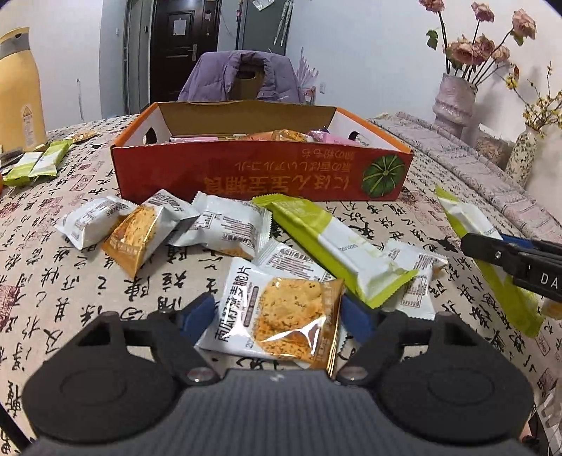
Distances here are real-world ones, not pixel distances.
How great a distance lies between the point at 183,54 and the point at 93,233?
477.6 centimetres

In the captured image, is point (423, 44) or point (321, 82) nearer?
point (423, 44)

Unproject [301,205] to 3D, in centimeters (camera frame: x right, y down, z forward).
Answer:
(2.2, -2.7, 24.7)

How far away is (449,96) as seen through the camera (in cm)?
59.5

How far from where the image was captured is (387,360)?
0.064 metres

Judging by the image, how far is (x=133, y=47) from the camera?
2612 mm

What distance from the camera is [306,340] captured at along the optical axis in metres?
0.134

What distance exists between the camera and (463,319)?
0.174 metres

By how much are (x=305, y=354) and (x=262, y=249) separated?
0.091m

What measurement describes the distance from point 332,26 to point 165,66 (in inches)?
134.68

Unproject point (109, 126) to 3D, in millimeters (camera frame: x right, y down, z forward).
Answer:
(-401, -254, 491)

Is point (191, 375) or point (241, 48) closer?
point (191, 375)

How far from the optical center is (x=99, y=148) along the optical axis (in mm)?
380

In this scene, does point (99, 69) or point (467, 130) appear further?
point (99, 69)

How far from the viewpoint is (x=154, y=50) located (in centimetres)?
330.5

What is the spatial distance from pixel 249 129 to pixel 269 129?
36 mm

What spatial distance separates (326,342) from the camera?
0.439ft

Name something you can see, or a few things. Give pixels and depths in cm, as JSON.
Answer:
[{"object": "white-and-orange cracker packet", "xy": [281, 312], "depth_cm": 14.3}, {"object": "table", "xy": [63, 267], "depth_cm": 16.9}]
